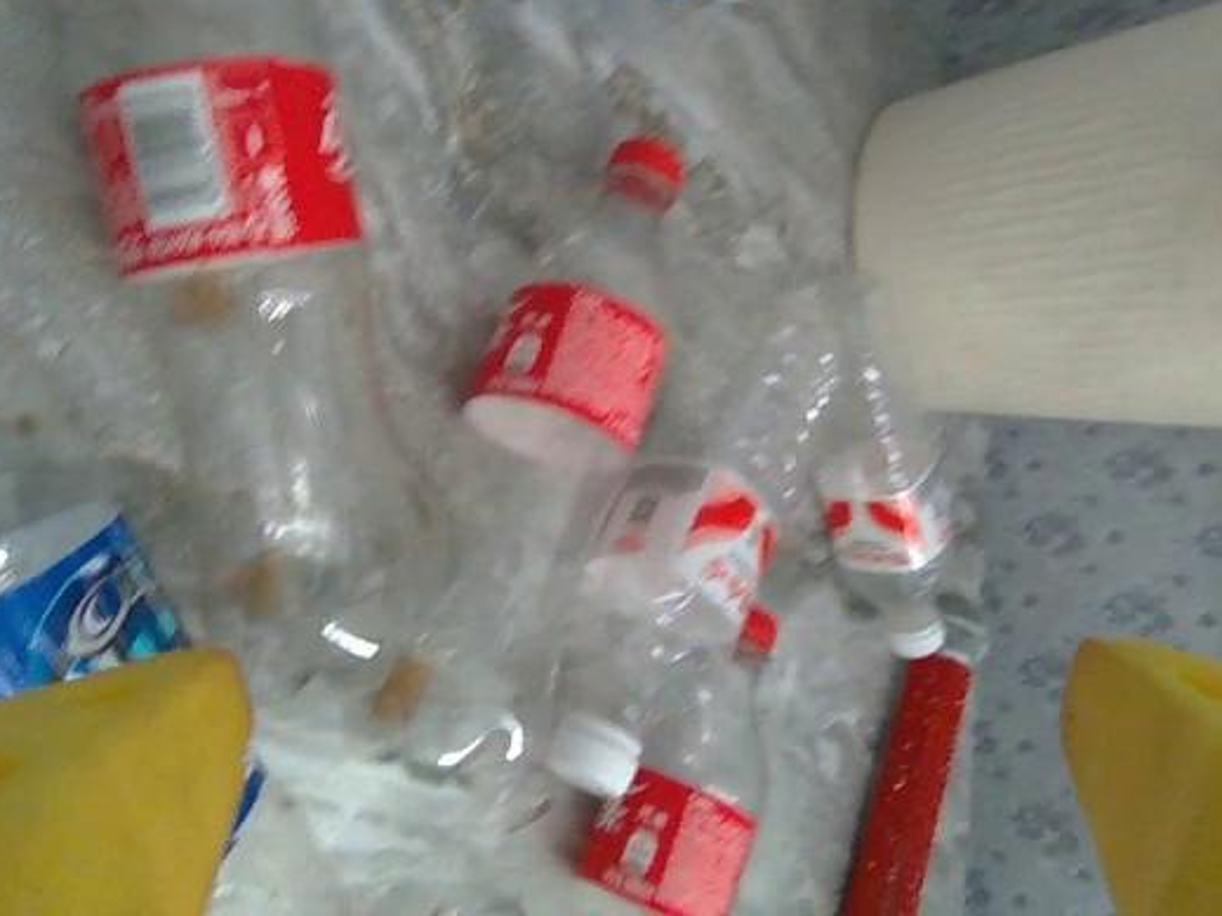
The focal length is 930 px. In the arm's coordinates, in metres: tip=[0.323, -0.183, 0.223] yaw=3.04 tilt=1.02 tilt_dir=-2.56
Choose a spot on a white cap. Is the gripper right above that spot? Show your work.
White cap: pixel (592, 752)
Going straight down, the gripper lands at: (76, 584)
Offset right in the picture ≈ 0.177 m
Offset up in the picture ≈ -0.075 m
Picture right, in the arm's axes = (cos(yaw), sin(yaw)) = (cos(3.04), sin(3.04)) = (-0.995, 0.101)
Picture up, in the arm's axes = (-sin(yaw), cos(yaw)) = (-0.101, -0.995)
Move = offset right × picture right + offset up × picture up = 0.177 × (-0.995, 0.101) + (-0.075) × (-0.101, -0.995) = (-0.169, 0.093) m
New position = tip + move = (0.323, -0.183) + (-0.169, 0.093) = (0.154, -0.090) m
Length of the move = √((-0.169)² + 0.093²) = 0.193 m
Lined up (within 0.02 m)? 0.193 ≥ 0.02, so no
